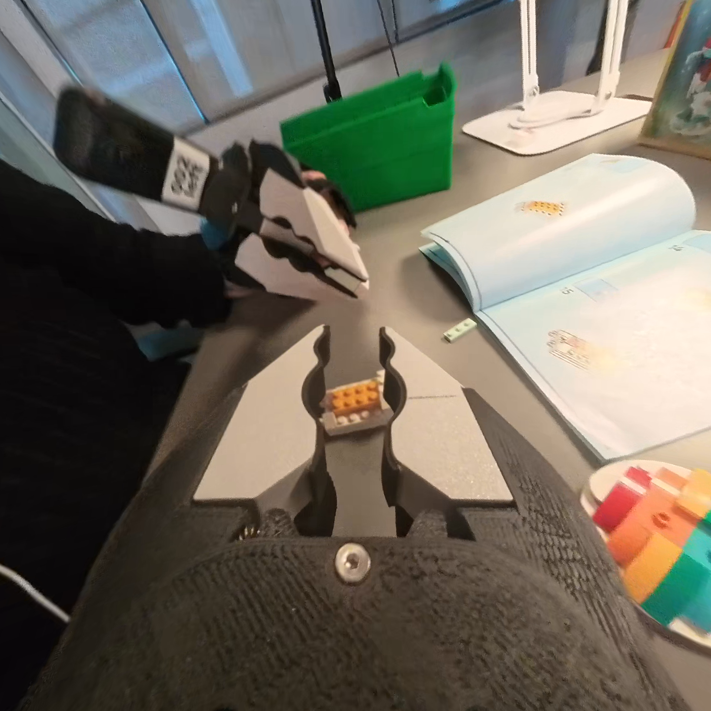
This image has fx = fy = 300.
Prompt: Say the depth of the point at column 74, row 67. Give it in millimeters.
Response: ~2097mm

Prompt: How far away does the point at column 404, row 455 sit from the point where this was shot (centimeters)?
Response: ~7.3cm

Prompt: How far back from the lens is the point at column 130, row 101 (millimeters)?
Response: ~2233mm

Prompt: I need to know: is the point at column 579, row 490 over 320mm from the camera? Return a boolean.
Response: false

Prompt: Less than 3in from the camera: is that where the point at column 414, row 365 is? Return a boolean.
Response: false

